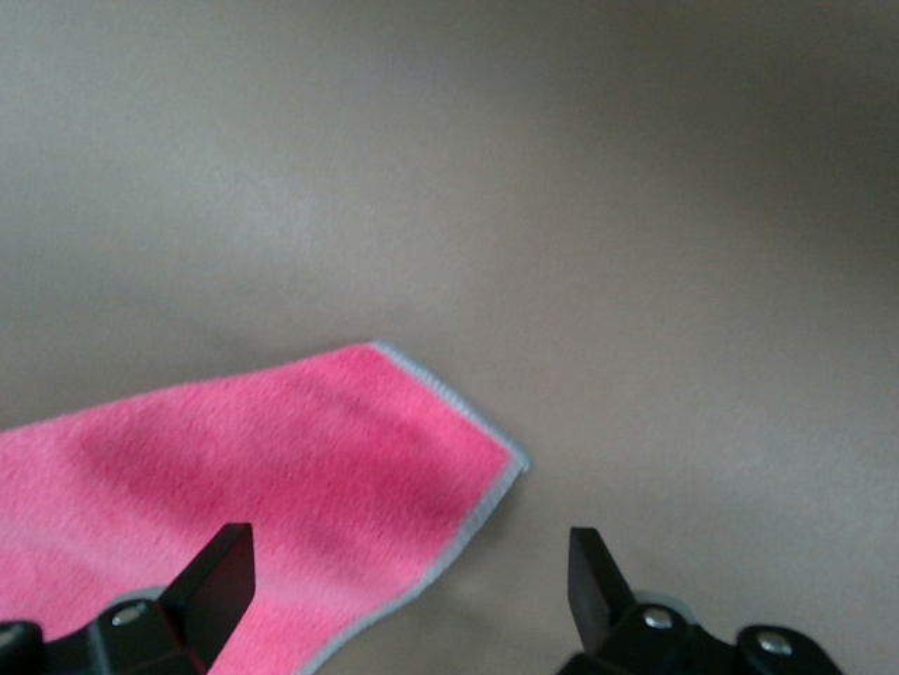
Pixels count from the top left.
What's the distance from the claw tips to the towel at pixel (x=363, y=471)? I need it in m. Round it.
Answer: 0.04m.
